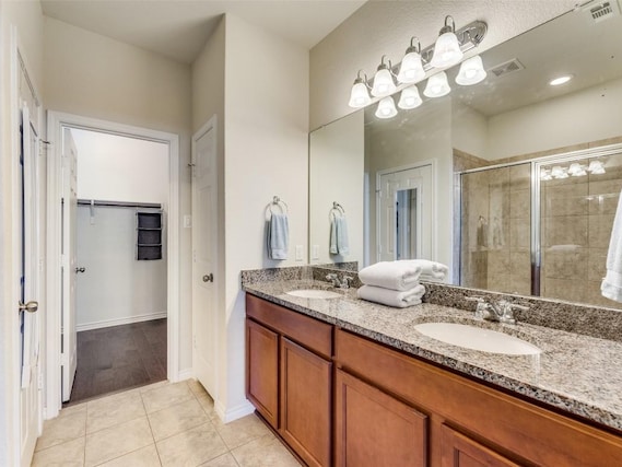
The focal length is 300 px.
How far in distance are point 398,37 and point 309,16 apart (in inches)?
26.4

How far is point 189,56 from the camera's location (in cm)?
243

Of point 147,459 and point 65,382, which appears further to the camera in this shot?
point 65,382

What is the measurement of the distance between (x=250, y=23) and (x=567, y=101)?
1884 mm

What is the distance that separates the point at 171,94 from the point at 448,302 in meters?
2.56

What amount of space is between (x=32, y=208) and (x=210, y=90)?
1.32 metres

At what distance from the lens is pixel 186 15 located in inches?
77.2

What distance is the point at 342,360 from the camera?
1251 millimetres

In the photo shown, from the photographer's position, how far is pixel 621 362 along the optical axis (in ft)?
2.70

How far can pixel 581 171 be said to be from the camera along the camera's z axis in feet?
3.72

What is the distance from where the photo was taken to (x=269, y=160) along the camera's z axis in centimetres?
211

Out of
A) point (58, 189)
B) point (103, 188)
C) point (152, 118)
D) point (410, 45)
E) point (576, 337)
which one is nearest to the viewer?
point (576, 337)

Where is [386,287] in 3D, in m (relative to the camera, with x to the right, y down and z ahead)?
(0.37, 0.26, 1.47)

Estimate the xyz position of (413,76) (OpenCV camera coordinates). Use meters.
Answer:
(0.54, -0.82, 1.56)

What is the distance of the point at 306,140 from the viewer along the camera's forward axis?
2.31 m

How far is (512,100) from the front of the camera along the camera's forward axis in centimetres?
134

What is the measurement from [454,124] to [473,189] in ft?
1.22

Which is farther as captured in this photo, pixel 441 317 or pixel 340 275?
pixel 340 275

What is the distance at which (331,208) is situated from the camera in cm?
224

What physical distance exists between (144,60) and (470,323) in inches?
112

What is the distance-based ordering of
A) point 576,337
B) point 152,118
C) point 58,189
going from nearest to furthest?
1. point 576,337
2. point 58,189
3. point 152,118

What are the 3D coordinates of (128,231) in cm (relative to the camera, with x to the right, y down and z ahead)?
(-235, -3, 384)
